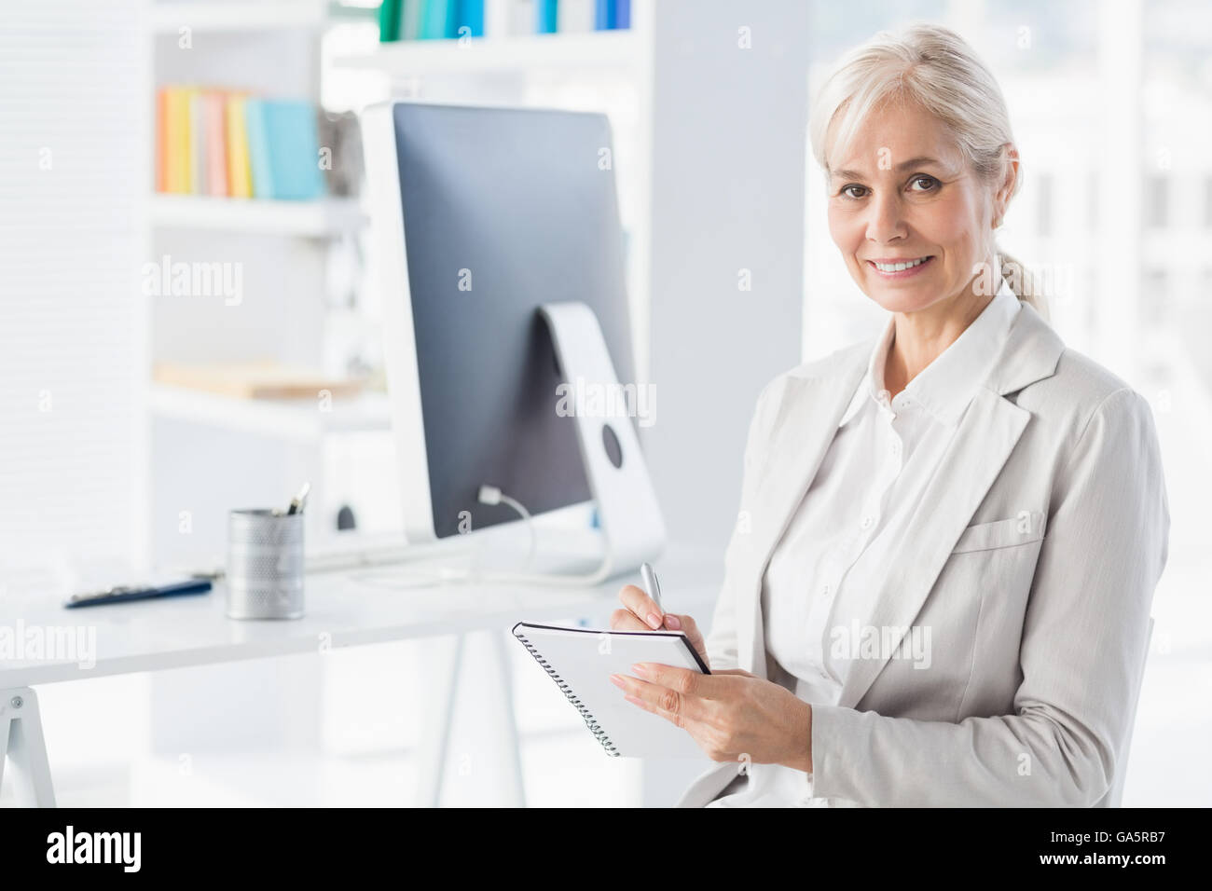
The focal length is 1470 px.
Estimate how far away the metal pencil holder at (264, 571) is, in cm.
175.5
